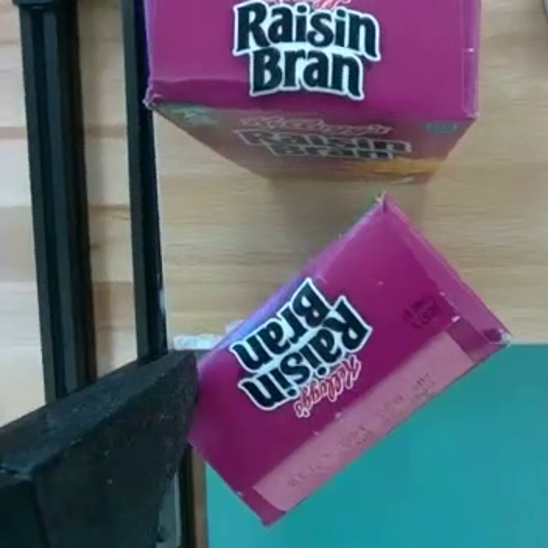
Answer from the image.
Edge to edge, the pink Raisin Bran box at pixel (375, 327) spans 3.8 centimeters.
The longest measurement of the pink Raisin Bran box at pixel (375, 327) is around 6.7 centimeters.
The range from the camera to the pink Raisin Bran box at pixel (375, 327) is 10.5 centimeters.
